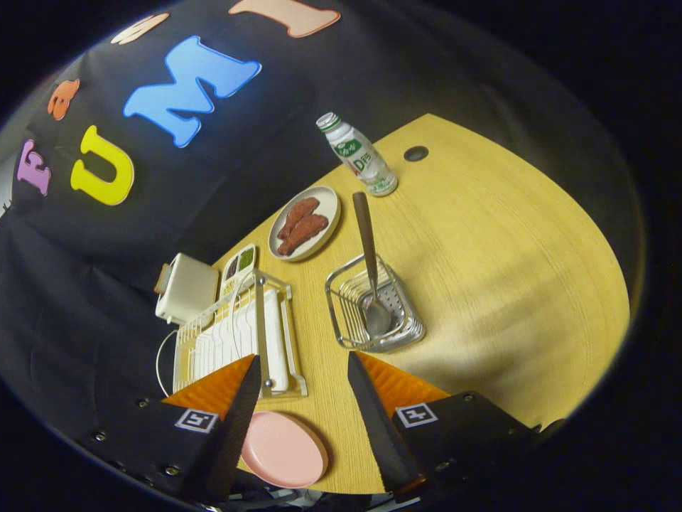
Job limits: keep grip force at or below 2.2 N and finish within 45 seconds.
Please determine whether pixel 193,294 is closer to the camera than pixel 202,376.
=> no
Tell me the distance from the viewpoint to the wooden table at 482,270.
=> 25.8 centimeters
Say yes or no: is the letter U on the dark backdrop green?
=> No, it's yellow.
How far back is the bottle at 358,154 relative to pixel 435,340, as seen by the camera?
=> 10.3 centimeters
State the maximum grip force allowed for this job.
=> The maximum grip force allowed is 2.2 N.
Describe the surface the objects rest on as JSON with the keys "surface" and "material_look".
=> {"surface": "table", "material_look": "light wood"}
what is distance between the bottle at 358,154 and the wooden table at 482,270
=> 27.0 centimeters
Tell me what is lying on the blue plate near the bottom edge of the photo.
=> That plate is pink, and it's empty.
